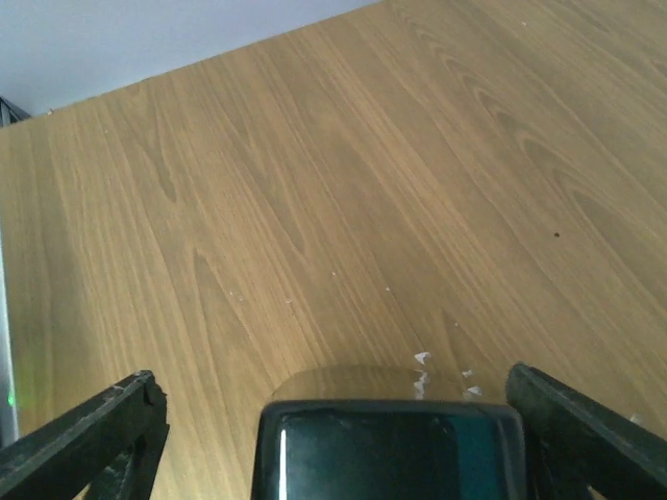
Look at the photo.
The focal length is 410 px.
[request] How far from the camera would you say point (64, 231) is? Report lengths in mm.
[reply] 310 millimeters
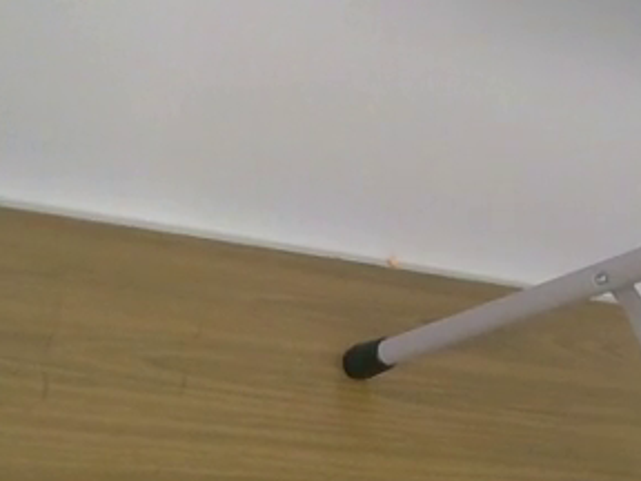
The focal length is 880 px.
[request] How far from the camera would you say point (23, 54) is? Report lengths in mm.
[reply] 507 millimeters
